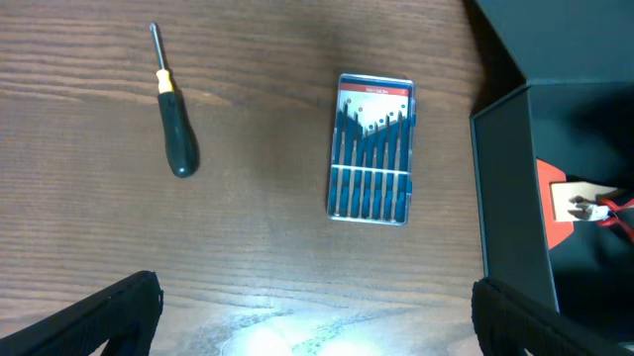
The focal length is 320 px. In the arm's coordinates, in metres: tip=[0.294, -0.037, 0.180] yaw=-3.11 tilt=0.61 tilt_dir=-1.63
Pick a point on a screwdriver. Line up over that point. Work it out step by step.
Screwdriver: at (181, 152)
Spot straight below the gripper: (305, 248)
Gap right in the image ~ -0.106 m
Gap up in the image ~ 0.080 m
Image right, in the arm's axes = (cos(yaw), sin(yaw)) = (cos(-3.11), sin(-3.11)) = (-1.000, -0.032)
Image up, in the arm's axes = (-sin(yaw), cos(yaw)) = (0.032, -1.000)
Move = gap right * image right + gap up * image up = -0.106 * (-1.000, -0.032) + 0.080 * (0.032, -1.000) = (0.109, -0.077) m
Target = tip + move = (0.294, -0.037) + (0.109, -0.077) = (0.403, -0.114) m
Length of the move = sqrt(0.109**2 + (-0.077)**2) = 0.133 m
Lined up before moving (within 0.02 m)? 0.133 >= 0.02, so no
